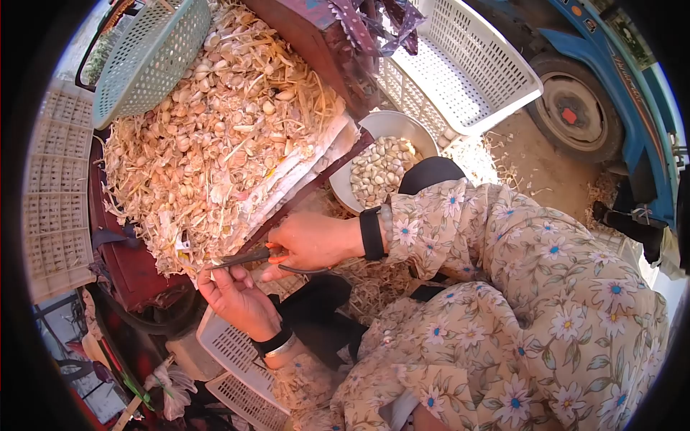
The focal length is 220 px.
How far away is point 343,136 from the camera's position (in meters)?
0.327

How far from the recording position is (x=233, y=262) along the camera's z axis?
0.240m

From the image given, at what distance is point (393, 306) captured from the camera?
1.127 ft

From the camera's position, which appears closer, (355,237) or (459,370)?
(459,370)

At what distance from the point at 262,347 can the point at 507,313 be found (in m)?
0.282

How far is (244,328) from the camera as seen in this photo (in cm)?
22.8

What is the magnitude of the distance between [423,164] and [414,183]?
34 millimetres

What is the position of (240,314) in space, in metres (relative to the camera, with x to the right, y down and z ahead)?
(-0.142, 0.115, 0.222)

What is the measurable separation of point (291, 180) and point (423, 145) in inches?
14.40

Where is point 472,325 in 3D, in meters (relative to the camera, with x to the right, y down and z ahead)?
(0.101, 0.094, 0.160)

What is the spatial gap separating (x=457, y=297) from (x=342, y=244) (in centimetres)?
14.2

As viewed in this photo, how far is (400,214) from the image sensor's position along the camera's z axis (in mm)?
239

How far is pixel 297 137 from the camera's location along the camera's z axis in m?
0.335

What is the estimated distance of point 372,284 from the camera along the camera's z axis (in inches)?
28.39

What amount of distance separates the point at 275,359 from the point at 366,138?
14.64 inches

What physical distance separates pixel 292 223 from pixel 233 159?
19.7 centimetres

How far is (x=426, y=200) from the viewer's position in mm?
247

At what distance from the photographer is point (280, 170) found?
340 millimetres

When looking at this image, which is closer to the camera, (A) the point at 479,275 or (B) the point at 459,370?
(B) the point at 459,370

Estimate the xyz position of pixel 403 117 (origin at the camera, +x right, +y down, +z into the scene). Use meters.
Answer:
(0.112, -0.254, 0.499)
